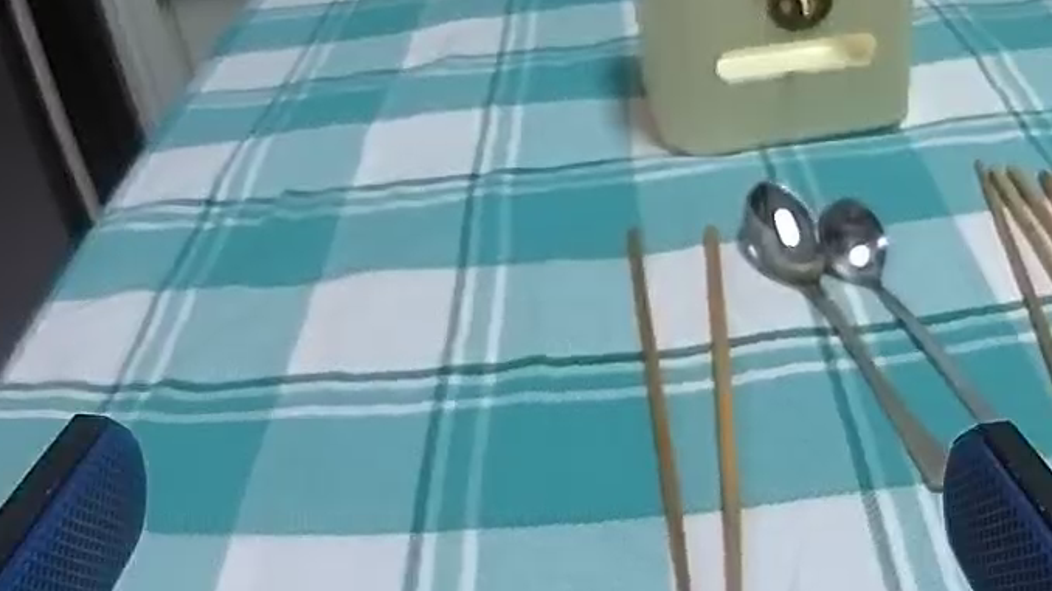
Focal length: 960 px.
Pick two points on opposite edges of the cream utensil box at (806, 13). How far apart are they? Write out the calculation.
Real span: about 16.2 cm
Edges: (639, 31), (911, 3)
Apparent span = sqrt((911 - 639)^2 + (31 - 3)^2) = 273 px
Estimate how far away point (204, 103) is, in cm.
73.7
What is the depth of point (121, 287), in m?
0.525
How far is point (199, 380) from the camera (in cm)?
44.6
